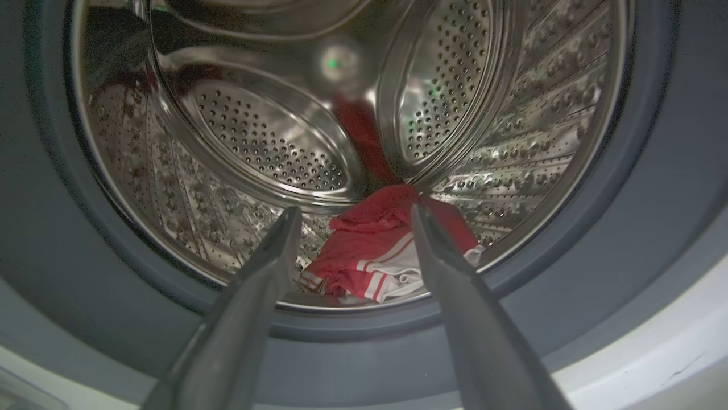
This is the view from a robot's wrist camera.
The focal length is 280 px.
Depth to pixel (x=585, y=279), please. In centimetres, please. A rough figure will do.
roughly 19 centimetres
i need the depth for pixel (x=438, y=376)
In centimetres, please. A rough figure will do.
roughly 20 centimetres
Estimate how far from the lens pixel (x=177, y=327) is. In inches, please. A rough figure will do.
roughly 6 inches
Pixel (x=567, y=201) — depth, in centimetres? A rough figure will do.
roughly 21 centimetres
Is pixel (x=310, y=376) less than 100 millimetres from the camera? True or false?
false
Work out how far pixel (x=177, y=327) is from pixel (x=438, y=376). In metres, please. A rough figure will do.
roughly 0.18 metres
